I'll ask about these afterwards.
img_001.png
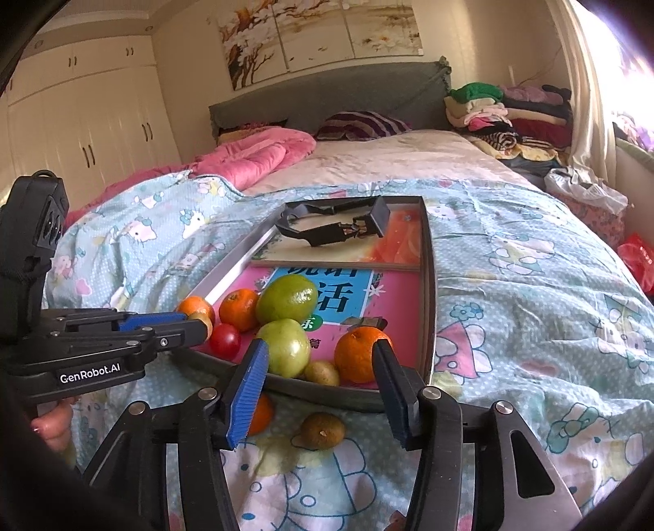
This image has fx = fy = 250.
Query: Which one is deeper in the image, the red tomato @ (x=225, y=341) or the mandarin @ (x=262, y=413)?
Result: the red tomato
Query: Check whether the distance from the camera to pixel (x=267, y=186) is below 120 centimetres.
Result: yes
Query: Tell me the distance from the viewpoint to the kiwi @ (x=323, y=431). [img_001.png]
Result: 13.3 centimetres
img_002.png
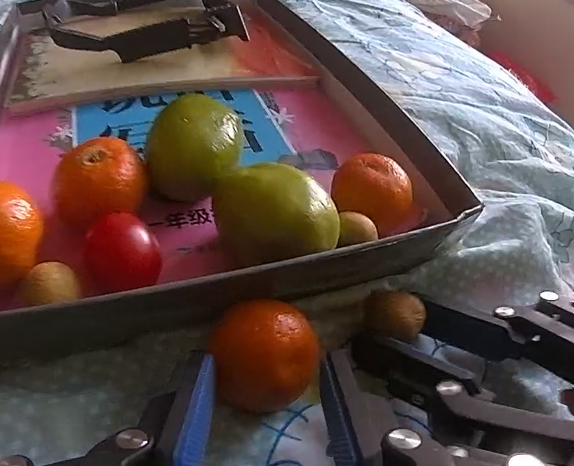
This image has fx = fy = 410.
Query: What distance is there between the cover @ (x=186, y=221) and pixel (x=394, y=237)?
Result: 8.7 centimetres
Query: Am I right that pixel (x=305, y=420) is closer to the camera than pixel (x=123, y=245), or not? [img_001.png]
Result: yes
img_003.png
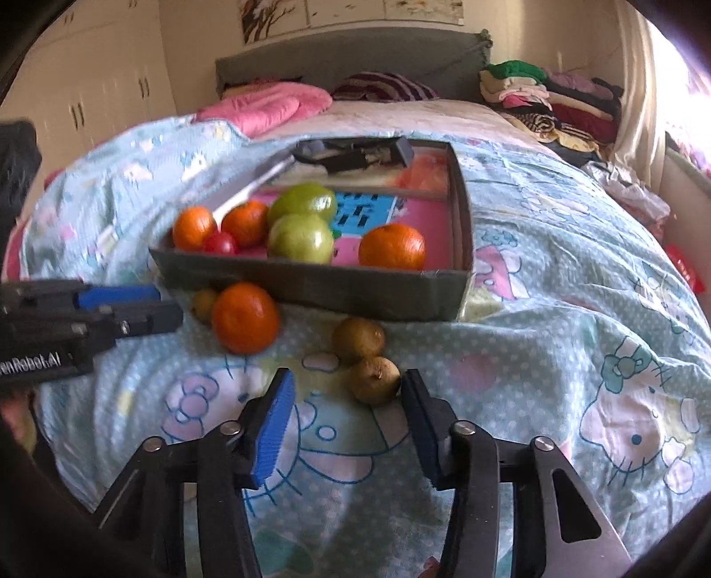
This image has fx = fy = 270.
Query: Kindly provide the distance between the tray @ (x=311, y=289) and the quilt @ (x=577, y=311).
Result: 14.9 centimetres
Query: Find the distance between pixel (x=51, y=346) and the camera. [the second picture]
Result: 11.6 centimetres
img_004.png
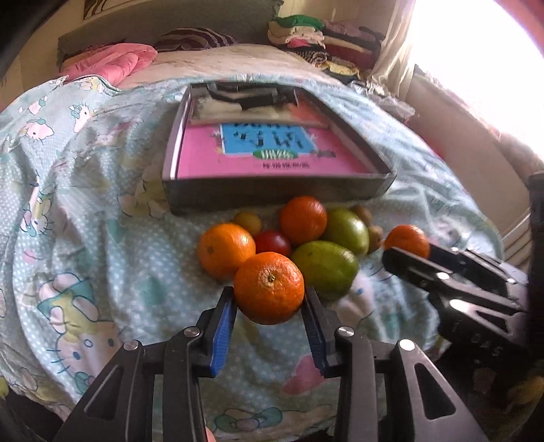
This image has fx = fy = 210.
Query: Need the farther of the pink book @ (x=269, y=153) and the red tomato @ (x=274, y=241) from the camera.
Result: the pink book
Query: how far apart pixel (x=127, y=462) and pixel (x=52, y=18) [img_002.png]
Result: 30.1 centimetres
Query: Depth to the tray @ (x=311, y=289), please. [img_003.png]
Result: 14.3 centimetres
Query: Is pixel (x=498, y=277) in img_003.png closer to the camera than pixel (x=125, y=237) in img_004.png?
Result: no
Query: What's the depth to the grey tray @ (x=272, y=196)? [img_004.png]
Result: 17.0 centimetres
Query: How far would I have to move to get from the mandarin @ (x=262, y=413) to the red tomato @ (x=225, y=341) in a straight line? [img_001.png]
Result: 6.7 centimetres
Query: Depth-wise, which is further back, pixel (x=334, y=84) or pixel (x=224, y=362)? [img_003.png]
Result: pixel (x=334, y=84)
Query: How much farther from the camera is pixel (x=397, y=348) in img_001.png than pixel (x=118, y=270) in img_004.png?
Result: 5.7 centimetres
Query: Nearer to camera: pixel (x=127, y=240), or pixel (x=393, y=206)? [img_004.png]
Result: pixel (x=127, y=240)
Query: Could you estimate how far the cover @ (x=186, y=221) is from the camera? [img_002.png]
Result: 17.2 centimetres
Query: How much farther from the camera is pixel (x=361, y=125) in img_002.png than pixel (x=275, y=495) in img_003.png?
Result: 15.5 centimetres
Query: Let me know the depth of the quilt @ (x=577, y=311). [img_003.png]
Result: 11.3 centimetres
